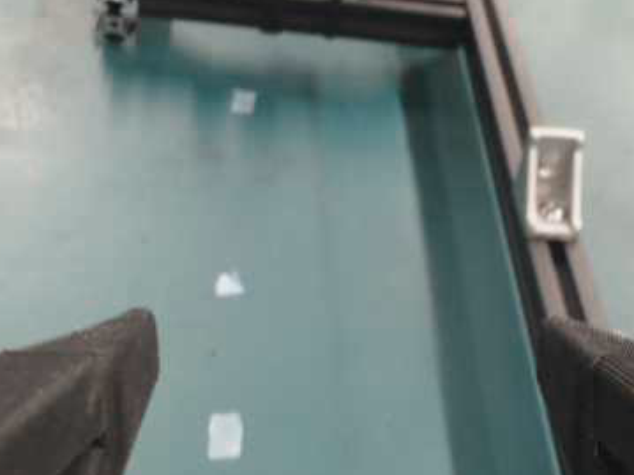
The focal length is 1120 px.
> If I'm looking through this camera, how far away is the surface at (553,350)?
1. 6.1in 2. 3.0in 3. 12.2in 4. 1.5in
1
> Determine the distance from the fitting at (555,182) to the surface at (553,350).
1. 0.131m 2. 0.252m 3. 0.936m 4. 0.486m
2
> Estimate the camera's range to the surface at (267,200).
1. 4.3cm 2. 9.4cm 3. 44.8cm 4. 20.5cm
3
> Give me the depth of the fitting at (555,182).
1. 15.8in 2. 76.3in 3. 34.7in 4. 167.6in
1
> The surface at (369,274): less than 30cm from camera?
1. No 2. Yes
1
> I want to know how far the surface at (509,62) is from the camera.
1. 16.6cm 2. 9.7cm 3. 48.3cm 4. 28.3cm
3
